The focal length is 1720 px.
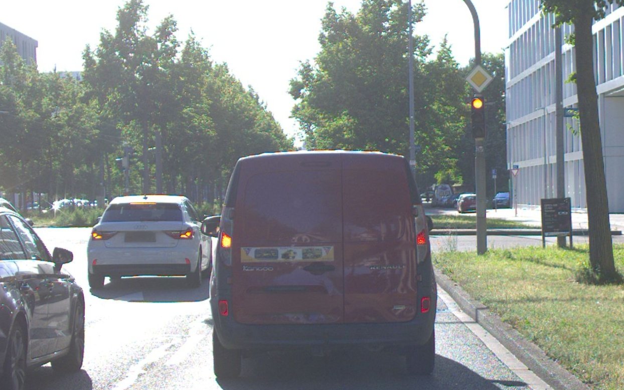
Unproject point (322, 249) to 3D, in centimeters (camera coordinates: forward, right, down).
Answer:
(1290, 8, 40)

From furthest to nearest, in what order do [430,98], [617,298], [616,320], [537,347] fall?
1. [430,98]
2. [617,298]
3. [616,320]
4. [537,347]

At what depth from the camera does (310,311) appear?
508 inches

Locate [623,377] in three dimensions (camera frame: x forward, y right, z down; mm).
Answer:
(12129, 2212, 1287)

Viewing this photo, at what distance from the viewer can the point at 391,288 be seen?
1289 cm

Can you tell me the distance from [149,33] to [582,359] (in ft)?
220

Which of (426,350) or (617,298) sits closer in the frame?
(426,350)

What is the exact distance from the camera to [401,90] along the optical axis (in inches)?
3027

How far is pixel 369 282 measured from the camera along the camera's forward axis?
1287 centimetres

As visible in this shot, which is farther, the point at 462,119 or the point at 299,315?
the point at 462,119

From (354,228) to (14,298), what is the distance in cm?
280

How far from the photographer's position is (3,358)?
36.1 feet

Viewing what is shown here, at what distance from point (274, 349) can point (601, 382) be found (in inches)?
96.1

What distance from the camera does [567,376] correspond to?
12951 mm

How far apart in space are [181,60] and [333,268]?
217ft

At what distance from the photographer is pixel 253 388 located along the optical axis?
13165 millimetres

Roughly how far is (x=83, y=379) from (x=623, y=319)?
6.06 m

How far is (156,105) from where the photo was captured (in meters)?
79.0

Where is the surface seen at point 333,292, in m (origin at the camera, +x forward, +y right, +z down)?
(12.88, 0.16, 0.73)

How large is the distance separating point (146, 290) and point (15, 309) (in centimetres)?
1498

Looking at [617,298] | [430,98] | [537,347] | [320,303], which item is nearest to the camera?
[320,303]

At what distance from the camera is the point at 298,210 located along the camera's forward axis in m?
12.9

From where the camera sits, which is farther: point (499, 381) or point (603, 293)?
point (603, 293)
